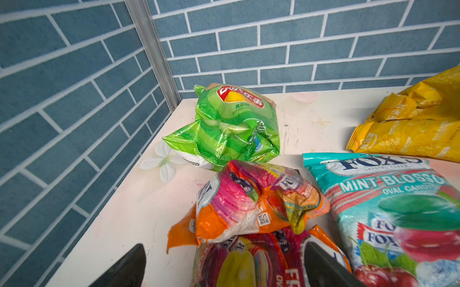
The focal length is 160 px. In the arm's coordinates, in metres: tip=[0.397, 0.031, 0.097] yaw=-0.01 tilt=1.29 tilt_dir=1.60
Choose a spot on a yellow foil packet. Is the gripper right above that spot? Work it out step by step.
Yellow foil packet: at (411, 129)
Spot straight below the gripper: (234, 285)
Gap right in the image ≈ 0.217 m
Gap up in the image ≈ 0.122 m
Image right, in the arm's axes = (cos(yaw), sin(yaw)) = (cos(-0.01), sin(-0.01)) = (1.000, -0.010)
Image up, in the arm's axes = (-sin(yaw), cos(yaw)) = (0.010, 1.000)
Move = gap right × image right + gap up × image up = 0.217 × (1.000, -0.010) + 0.122 × (0.010, 1.000) = (0.218, 0.120) m
New position = tip + move = (0.397, 0.031) + (0.218, 0.120) = (0.615, 0.151) m
Distance to move = √(0.218² + 0.120²) = 0.249 m
Lined up (within 0.02 m)? 0.249 ≥ 0.02, so no
